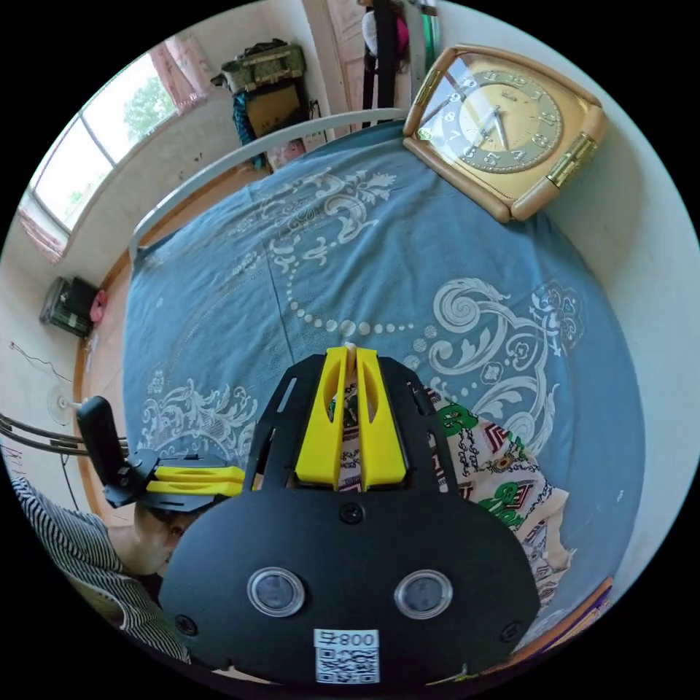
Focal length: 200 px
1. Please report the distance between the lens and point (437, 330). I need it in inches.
~11.6 in
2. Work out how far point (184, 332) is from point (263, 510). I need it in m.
~0.489 m
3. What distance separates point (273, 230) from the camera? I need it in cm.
~39.6 cm
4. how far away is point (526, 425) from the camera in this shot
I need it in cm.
~23.7 cm
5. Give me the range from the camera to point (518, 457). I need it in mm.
~219 mm
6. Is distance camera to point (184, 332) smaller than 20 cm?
No
